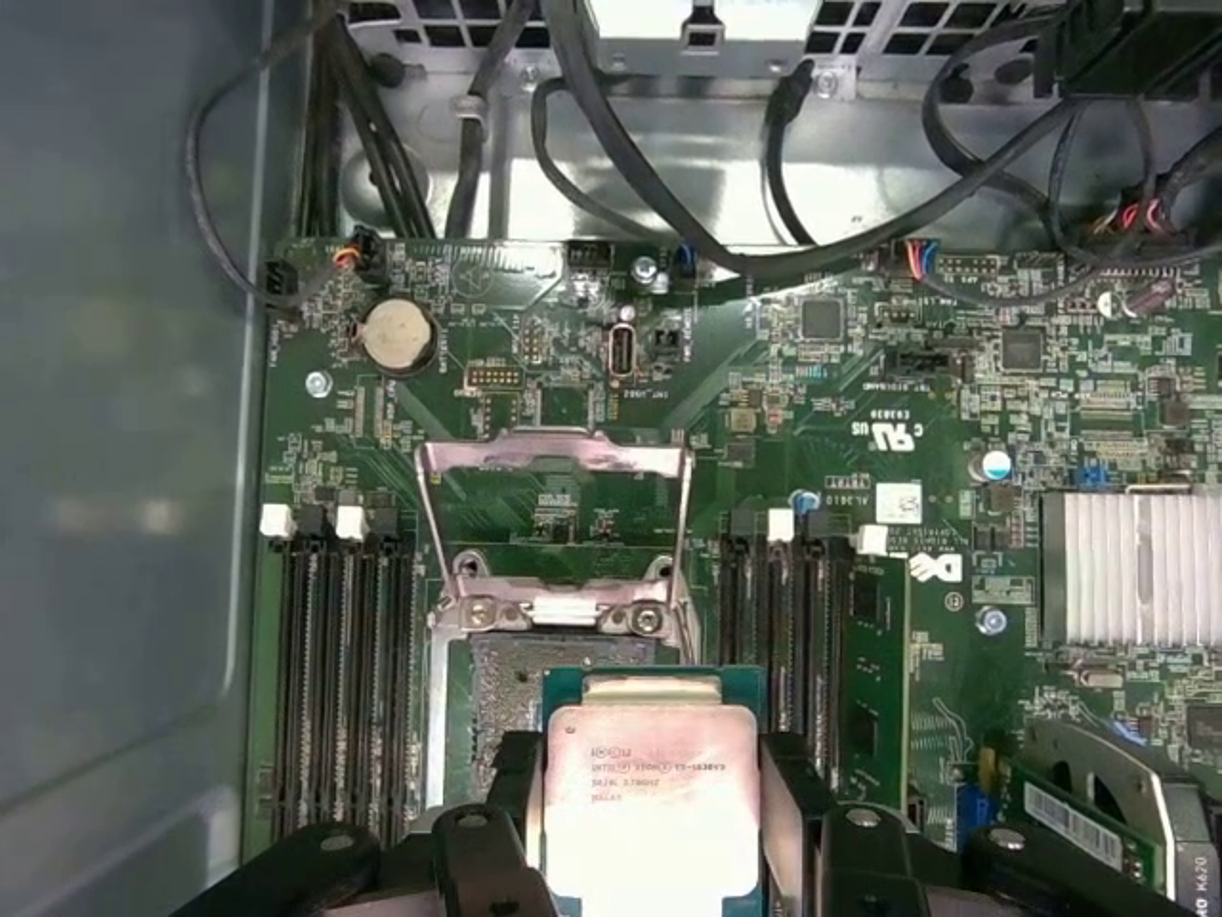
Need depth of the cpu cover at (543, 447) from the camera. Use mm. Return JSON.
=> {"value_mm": 217}
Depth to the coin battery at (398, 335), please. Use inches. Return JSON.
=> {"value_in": 8.5}
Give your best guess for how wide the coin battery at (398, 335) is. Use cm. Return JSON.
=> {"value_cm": 2.3}
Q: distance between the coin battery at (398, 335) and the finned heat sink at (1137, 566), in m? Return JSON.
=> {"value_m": 0.214}
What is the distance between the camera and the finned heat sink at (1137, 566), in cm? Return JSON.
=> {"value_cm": 20.5}
